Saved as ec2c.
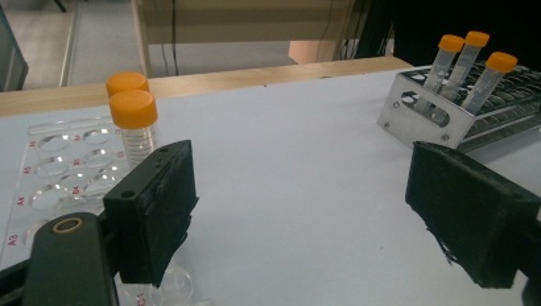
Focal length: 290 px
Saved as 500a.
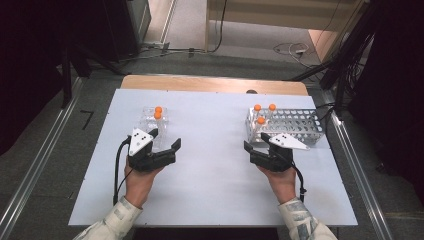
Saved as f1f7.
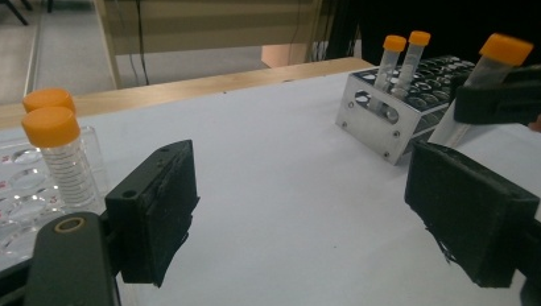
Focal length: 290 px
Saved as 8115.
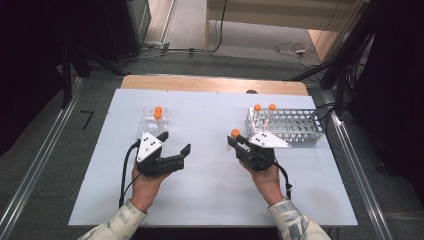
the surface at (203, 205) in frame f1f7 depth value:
0.26 m
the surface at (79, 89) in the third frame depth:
1.76 m
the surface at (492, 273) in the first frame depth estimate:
0.07 m
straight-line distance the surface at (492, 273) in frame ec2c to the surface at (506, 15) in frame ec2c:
1.23 m
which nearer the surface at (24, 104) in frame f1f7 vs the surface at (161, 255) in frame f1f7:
the surface at (161, 255) in frame f1f7
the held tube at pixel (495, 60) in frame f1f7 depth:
0.16 m
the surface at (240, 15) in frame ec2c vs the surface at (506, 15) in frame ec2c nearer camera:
the surface at (506, 15) in frame ec2c
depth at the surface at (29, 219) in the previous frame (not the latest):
0.15 m
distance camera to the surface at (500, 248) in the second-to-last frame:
0.07 m
